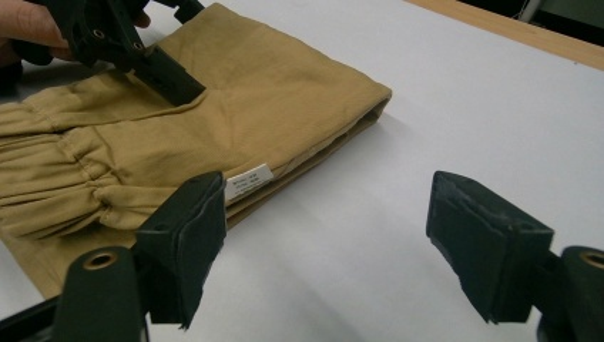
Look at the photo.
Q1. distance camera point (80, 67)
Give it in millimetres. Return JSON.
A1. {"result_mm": 262}

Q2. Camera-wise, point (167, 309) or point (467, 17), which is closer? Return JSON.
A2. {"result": "point (167, 309)"}

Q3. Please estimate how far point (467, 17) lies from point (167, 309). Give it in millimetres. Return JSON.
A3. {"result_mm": 437}

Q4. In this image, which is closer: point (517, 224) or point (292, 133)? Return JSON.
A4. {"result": "point (517, 224)"}

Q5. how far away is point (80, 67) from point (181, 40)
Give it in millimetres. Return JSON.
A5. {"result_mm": 98}

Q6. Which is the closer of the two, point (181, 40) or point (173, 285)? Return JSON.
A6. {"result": "point (173, 285)"}

